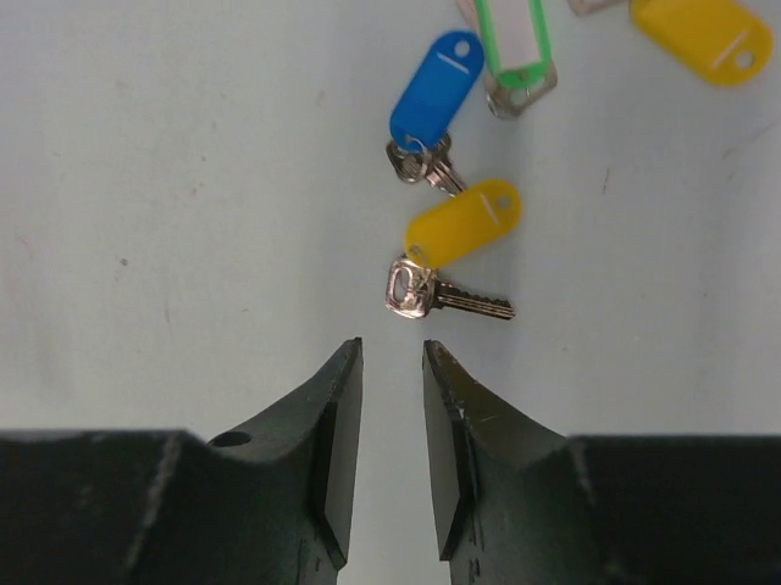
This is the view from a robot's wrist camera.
Looking at this image, if the gripper moves 0.03 meters forward, will the fingertips travel beyond the yellow key at (483, 213)? No
In the wrist camera image, does the yellow tag at (716, 37) need to be moved right or left to be at the yellow key at (483, 213)? Left
Is your hand currently to the right of the blue tag at (448, 72)? No
If the yellow tag at (716, 37) is your reference, is the yellow key at (483, 213) up or down in this image? Down
Image-space vertical direction needed to move the yellow key at (483, 213) onto the blue tag at (448, 72): up or down? Up
